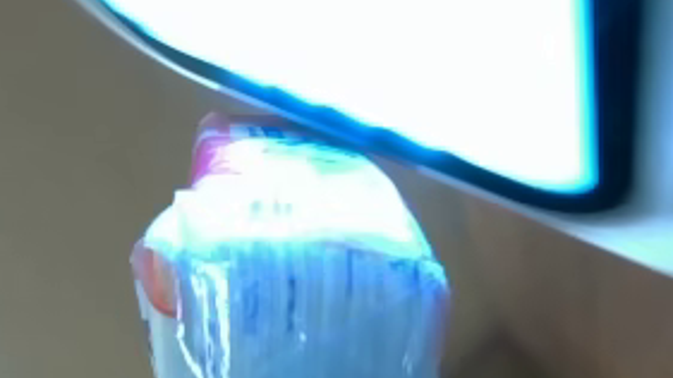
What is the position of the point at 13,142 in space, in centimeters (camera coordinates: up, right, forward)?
(1.5, -10.4, 24.5)

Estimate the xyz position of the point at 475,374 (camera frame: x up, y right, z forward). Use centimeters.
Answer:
(-20.1, 15.0, 85.7)

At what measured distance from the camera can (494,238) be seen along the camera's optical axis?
1.646 ft

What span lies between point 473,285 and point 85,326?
430mm

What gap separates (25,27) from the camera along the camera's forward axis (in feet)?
0.722

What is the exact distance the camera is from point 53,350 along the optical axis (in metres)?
0.338

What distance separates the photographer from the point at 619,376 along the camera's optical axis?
50.0 centimetres

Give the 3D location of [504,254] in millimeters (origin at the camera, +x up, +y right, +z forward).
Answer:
(-43, 109, 518)

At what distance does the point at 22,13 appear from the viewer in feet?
0.710

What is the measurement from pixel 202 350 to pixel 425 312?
2.0 cm

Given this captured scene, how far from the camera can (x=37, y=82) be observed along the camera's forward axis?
0.774 feet

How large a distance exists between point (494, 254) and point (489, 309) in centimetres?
23.6

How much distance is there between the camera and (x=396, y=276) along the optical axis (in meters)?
0.069

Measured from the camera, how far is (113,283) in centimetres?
33.6

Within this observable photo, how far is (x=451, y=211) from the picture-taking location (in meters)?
0.555

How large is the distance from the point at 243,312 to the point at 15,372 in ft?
0.989
